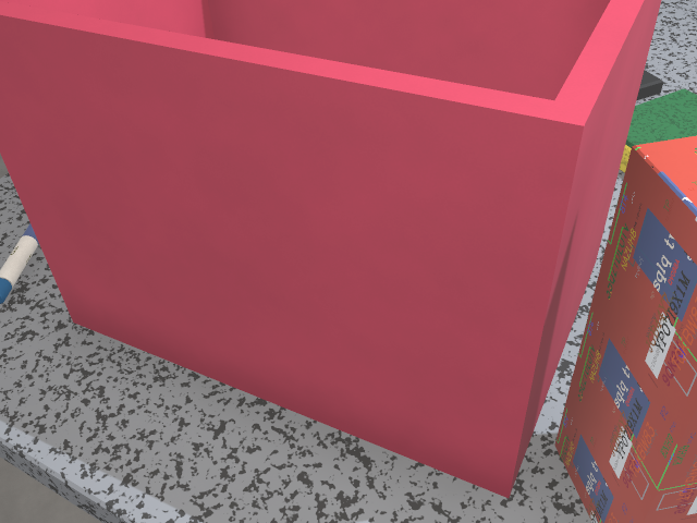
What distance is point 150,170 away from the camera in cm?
33.8

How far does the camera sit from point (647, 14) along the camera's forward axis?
1.070 ft

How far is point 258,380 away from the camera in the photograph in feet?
1.359

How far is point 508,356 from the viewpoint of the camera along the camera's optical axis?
1.005 ft

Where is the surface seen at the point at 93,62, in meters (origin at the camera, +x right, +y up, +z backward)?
(-0.111, 0.087, -0.309)

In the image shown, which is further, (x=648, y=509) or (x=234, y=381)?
(x=234, y=381)

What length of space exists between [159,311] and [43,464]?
10.7 cm

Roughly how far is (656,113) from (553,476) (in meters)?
0.338

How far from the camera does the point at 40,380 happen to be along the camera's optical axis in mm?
442

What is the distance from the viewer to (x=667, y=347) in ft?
0.872

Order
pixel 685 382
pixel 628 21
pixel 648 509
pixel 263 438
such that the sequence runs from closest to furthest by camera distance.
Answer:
pixel 685 382, pixel 628 21, pixel 648 509, pixel 263 438

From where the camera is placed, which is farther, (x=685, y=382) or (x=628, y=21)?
(x=628, y=21)

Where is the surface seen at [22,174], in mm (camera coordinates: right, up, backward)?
(-181, 48, -392)

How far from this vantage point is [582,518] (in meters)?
0.363

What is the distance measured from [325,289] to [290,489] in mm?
119

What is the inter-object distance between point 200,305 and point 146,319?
5.7cm

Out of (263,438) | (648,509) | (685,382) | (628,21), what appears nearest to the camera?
(685,382)

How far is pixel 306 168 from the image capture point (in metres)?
0.291

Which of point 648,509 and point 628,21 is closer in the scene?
point 628,21

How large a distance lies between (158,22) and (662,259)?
0.343m

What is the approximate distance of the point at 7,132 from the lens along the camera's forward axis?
37.3cm

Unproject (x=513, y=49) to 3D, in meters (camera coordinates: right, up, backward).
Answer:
(0.096, 0.123, -0.421)

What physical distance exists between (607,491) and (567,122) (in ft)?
0.632
